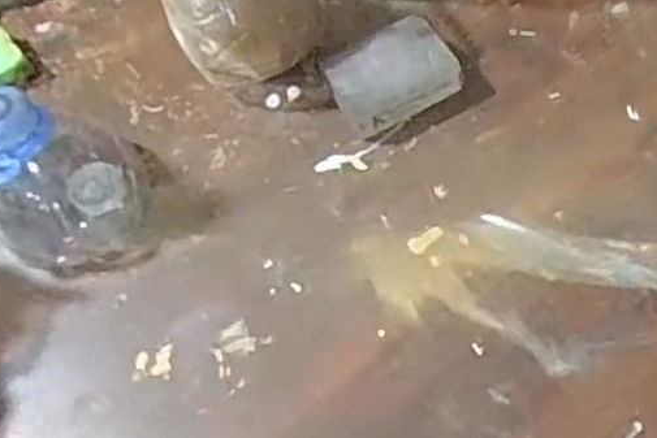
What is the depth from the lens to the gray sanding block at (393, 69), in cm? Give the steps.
Opposite edges: (338, 106), (447, 45)
Real size across the line of sight ≈ 7.2 cm
Size in pixels = √((447 − 338)² + (106 − 45)²) = 125 px
Focal length ≈ 860 px
Depth = focal length × real size ÷ size in pixels = 860 × 7.2 ÷ 125 = 49.5 cm
